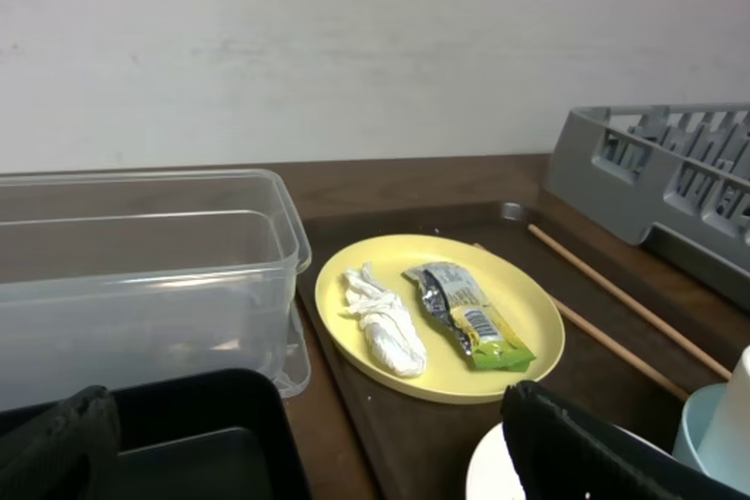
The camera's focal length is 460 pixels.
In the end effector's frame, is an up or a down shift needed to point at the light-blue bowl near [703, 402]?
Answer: down
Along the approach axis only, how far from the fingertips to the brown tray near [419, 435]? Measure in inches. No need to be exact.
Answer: 5 inches
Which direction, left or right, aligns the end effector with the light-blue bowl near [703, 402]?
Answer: right
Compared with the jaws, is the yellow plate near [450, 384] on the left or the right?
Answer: right
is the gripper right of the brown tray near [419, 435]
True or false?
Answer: false
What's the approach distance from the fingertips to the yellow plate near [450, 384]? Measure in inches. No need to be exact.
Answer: 6 inches
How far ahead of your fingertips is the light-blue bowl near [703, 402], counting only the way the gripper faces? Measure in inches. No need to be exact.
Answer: 5 inches
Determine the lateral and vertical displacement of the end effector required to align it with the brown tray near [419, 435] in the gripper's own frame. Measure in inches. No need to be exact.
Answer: right 3 inches, down 6 inches
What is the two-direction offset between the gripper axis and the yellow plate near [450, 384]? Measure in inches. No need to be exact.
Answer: right 4 inches, down 6 inches
